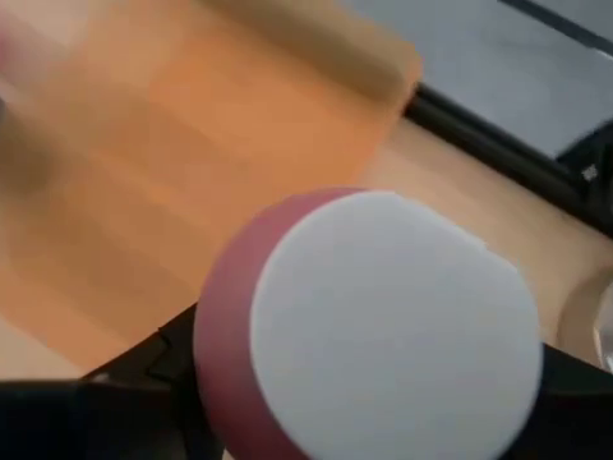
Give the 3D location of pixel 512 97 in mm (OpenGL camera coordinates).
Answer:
(668, 429, -1363)

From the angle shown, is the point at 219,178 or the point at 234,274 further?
the point at 219,178

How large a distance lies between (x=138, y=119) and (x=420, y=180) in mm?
212

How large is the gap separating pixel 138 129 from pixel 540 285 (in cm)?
30.7

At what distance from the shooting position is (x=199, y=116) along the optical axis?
30.4cm

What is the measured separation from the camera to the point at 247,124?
0.306 metres

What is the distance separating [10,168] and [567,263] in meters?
0.398

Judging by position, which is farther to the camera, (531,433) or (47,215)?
(47,215)

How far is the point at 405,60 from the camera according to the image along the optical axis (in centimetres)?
31.5

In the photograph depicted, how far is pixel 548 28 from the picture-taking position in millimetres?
1458

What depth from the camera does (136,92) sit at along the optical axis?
1.000 ft

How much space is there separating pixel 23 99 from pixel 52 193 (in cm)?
8.1

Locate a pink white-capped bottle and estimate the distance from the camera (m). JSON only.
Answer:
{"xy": [370, 326], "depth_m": 0.055}

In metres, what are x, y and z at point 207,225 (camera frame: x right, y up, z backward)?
(-0.068, 0.003, -0.281)

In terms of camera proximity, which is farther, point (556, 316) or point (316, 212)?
point (556, 316)

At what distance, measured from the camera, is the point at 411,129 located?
320mm

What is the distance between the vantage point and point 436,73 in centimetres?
135.9

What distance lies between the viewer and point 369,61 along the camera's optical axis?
0.312 metres
